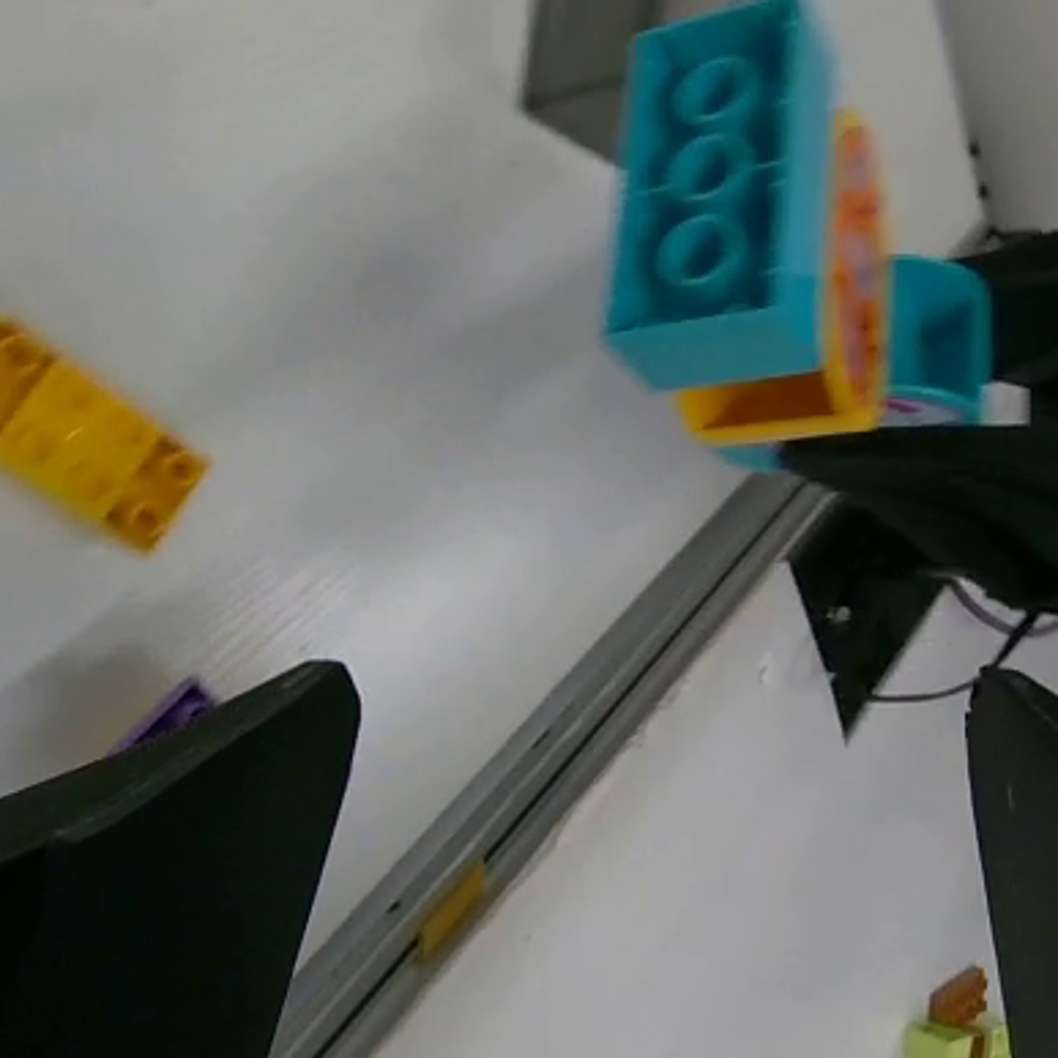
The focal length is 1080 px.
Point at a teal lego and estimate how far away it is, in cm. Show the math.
Location: (720, 236)
Endpoints: (711, 384), (730, 10)
Size in the image = sqrt((730 - 711)^2 + (384 - 10)^2) = 374 px
Real size: about 6.3 cm
Distance from the camera = focal length * real size / size in the image = 1080 * 6.3 / 374 = 18.2 cm
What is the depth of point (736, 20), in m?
0.180
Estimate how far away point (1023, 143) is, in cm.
72.9
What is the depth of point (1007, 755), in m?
0.122
